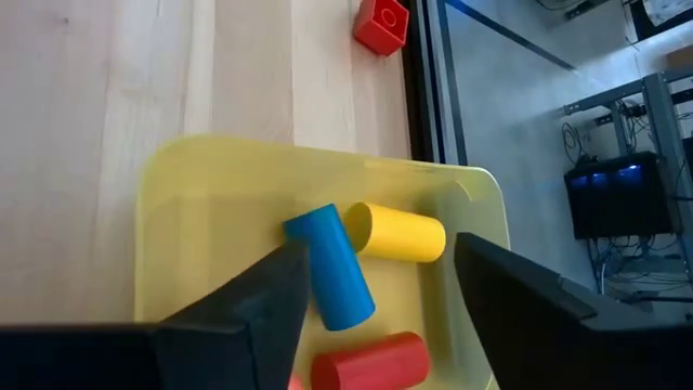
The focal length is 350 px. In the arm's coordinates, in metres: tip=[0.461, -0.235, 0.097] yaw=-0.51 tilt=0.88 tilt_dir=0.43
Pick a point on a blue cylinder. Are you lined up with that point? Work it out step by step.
Blue cylinder: pixel (329, 265)
Going straight down, the gripper lands at: (260, 275)
Error right in the picture ≈ 0.026 m
Error up in the picture ≈ 0.004 m
Picture right, in the arm's axes = (cos(yaw), sin(yaw)) = (cos(-0.51), sin(-0.51)) = (0.873, -0.488)
Picture up, in the arm's axes = (-sin(yaw), cos(yaw)) = (0.488, 0.873)
Move = error right × picture right + error up × picture up = 0.026 × (0.873, -0.488) + 0.004 × (0.488, 0.873) = (0.025, -0.009) m
Target = tip + move = (0.461, -0.235) + (0.025, -0.009) = (0.486, -0.244) m
Distance to move = √(0.025² + (-0.009)²) = 0.027 m
Lined up (within 0.02 m)? 0.027 ≥ 0.02, so no
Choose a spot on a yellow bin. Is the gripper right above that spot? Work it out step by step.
Yellow bin: pixel (195, 217)
Going straight down, the gripper lands at: (260, 275)
Error right in the picture ≈ -0.036 m
Error up in the picture ≈ 0.026 m
Picture right, in the arm's axes = (cos(yaw), sin(yaw)) = (cos(-0.51), sin(-0.51)) = (0.873, -0.488)
Picture up, in the arm's axes = (-sin(yaw), cos(yaw)) = (0.488, 0.873)
Move = error right × picture right + error up × picture up = -0.036 × (0.873, -0.488) + 0.026 × (0.488, 0.873) = (-0.019, 0.040) m
Target = tip + move = (0.461, -0.235) + (-0.019, 0.040) = (0.442, -0.195) m
Distance to move = √((-0.019)² + 0.040²) = 0.044 m
Lined up (within 0.02 m)? 0.044 ≥ 0.02, so no
